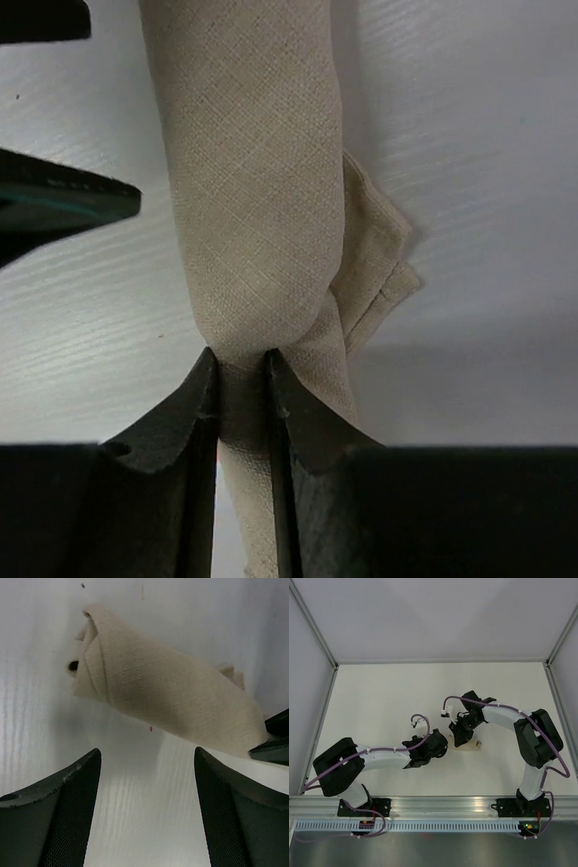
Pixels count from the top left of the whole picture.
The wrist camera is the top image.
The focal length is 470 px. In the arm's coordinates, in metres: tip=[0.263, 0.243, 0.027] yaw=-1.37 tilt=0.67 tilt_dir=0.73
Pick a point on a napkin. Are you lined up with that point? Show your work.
Napkin: at (252, 157)
Where the gripper would land, going straight down: (266, 330)
Offset right in the picture ≈ 0.009 m, ignoring height (the point only appears left of the landing spot because of the viewpoint)
Offset up in the picture ≈ 0.061 m
Picture right, in the arm's axes = (cos(yaw), sin(yaw)) = (cos(-1.37), sin(-1.37)) = (0.199, -0.980)
Picture up, in the arm's axes = (-sin(yaw), cos(yaw)) = (0.980, 0.199)
Move = offset right * picture right + offset up * picture up = 0.009 * (0.199, -0.980) + 0.061 * (0.980, 0.199) = (0.062, 0.003) m
Target = tip + move = (0.263, 0.243) + (0.062, 0.003) = (0.325, 0.246) m
Length of the move = sqrt(0.062^2 + 0.003^2) = 0.062 m
Lined up (within 0.02 m)? 0.062 >= 0.02, so no
